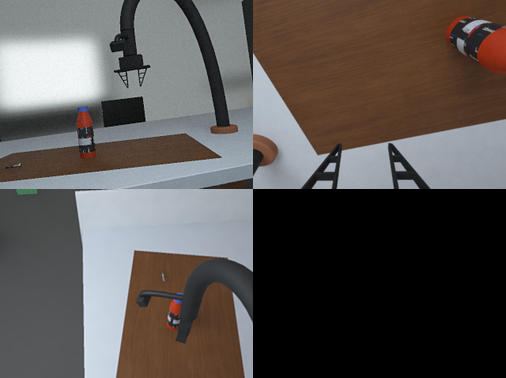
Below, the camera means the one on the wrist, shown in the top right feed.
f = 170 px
the bottle @ (504, 50) observed depth	17.7 cm
which nearer the spot at pixel (378, 129) vs the spot at pixel (448, 38)	the spot at pixel (448, 38)
deeper object, the spot at pixel (494, 52) vs the spot at pixel (287, 8)	the spot at pixel (287, 8)
camera range to the spot at pixel (312, 97)	32.0 cm
nearest pick (the spot at pixel (265, 76), the spot at pixel (279, 113))	the spot at pixel (265, 76)
estimated 3D distance, the bottle @ (504, 50) to the spot at pixel (448, 38)	10.7 cm
dist the spot at pixel (494, 52) to the spot at pixel (312, 97)	28.5 cm
